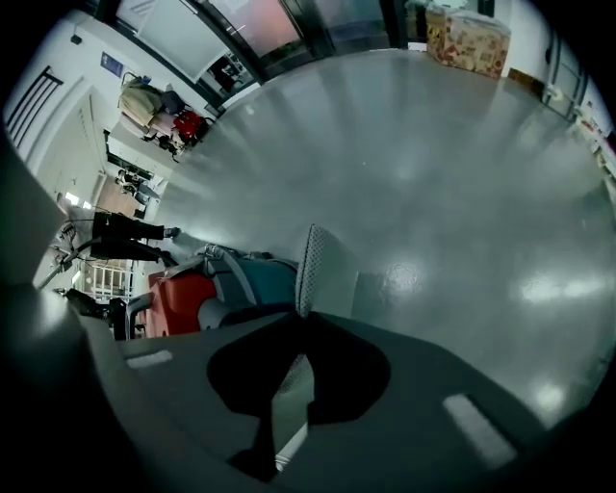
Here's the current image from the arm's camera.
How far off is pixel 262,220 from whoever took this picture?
24.4in
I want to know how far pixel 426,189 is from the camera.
14.5in
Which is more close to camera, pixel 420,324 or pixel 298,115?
pixel 420,324
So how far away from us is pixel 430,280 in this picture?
12.5in
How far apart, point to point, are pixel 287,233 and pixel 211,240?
21.5in
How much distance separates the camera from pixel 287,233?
21.5in
